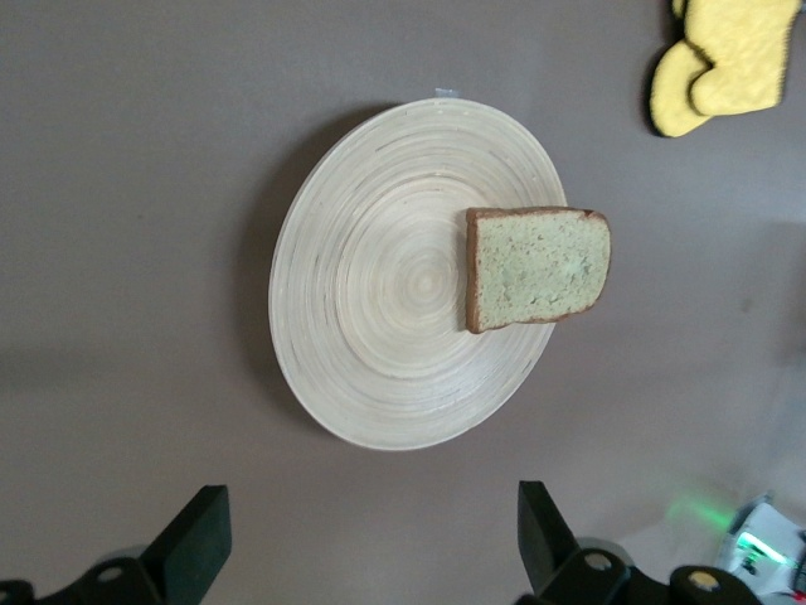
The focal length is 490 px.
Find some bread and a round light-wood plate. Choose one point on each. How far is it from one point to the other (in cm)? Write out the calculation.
Bread: pixel (538, 261), depth ≈ 45.2 cm
Round light-wood plate: pixel (379, 358), depth ≈ 42.8 cm
Gap across the image ≈ 17.0 cm
Depth gap = 45.2 - 42.8 = 2.4 cm
Straight-line distance = √(gap across the image² + depth gap²) = √(17.0² + 2.4²) = 17.2 cm
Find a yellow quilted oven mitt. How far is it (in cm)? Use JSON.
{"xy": [739, 34], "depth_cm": 55.6}
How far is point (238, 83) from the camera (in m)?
0.32
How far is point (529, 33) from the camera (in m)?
0.43
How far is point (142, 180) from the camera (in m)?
0.31
